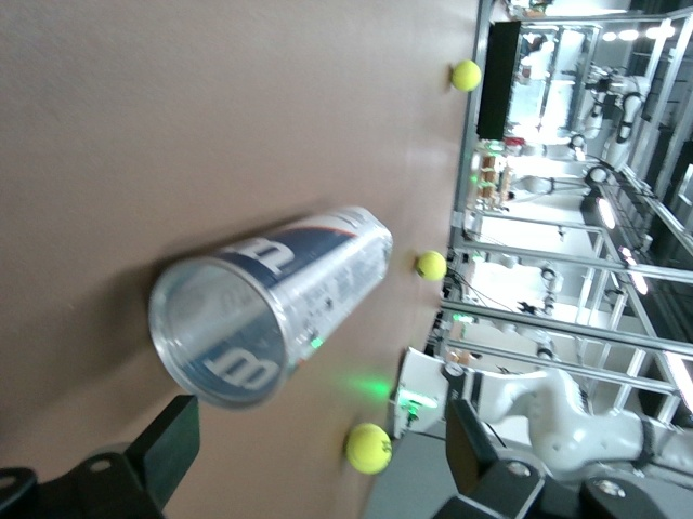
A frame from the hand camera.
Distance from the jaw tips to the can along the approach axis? 33 mm
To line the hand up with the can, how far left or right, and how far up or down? left 26 mm, up 42 mm
